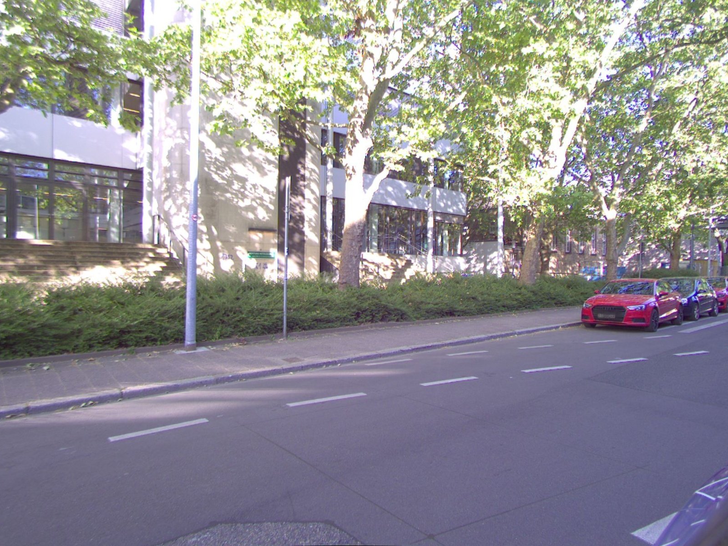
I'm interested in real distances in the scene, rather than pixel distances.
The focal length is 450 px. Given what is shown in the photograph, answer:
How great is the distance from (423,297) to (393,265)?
30.6ft

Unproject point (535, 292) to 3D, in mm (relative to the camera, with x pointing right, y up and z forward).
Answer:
(6232, -669, 16685)

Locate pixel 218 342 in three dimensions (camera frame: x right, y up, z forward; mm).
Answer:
(-2737, -1264, 8415)

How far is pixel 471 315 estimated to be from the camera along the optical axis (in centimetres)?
1376

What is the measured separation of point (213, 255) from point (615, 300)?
13163 millimetres

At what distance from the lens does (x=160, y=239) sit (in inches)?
656

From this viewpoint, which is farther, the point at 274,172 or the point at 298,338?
the point at 274,172

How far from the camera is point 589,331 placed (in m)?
12.2

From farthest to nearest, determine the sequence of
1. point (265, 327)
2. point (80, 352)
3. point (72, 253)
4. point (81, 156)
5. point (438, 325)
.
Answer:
1. point (81, 156)
2. point (72, 253)
3. point (438, 325)
4. point (265, 327)
5. point (80, 352)

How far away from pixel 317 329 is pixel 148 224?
31.1 feet

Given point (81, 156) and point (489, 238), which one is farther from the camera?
point (489, 238)

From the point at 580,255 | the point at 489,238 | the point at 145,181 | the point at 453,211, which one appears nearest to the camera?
the point at 145,181

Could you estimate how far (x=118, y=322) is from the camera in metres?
7.40

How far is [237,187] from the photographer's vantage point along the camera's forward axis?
17.2 metres

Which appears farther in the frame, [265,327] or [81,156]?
[81,156]

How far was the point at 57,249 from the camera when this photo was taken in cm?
1340

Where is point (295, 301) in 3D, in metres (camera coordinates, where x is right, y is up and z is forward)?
(-1.57, -0.63, 10.17)

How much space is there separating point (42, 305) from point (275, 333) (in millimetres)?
4090

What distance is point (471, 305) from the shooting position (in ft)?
45.5

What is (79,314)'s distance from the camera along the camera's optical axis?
752 centimetres

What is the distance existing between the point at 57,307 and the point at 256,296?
12.1 ft

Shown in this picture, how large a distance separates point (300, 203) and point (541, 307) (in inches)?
405

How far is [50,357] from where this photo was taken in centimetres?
663
